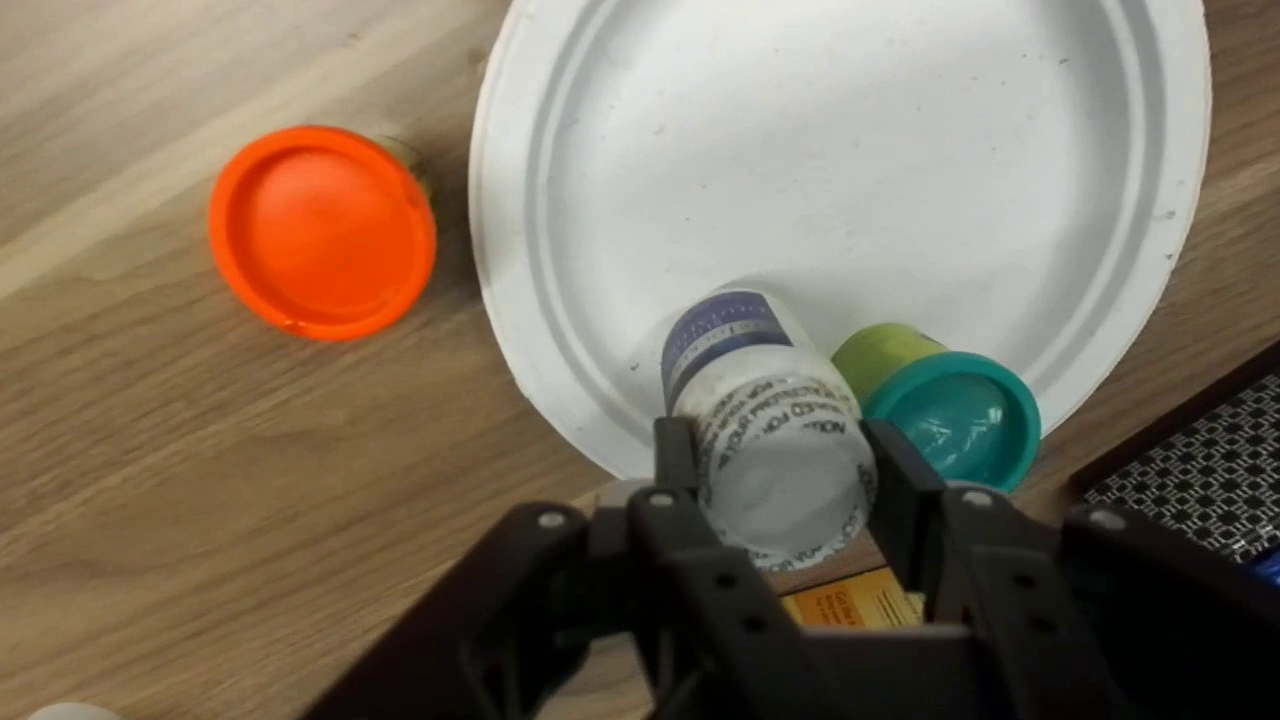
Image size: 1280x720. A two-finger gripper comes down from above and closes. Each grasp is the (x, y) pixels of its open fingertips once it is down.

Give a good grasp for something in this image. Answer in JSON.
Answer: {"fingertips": [[264, 94], [440, 320]]}

